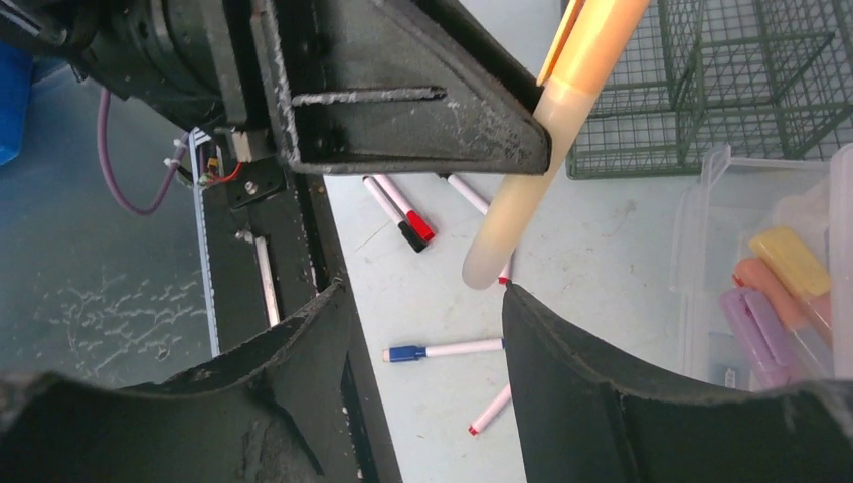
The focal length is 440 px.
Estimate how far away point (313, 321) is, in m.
0.104
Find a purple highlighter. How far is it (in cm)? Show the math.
Position in the image: (753, 321)
Opposite edges: (741, 345), (781, 326)
Apparent span = √((781 − 741)² + (345 − 326)²) = 44 px
True span ≈ 2.3 cm
Distance = focal length × true span / apparent span = 440 × 2.3 / 44 = 23.0 cm
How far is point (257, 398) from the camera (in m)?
0.067
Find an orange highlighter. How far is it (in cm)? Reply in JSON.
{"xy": [753, 276], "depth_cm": 25.5}
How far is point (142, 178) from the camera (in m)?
0.553
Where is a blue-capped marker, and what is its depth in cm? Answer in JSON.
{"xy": [406, 352], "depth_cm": 38.2}
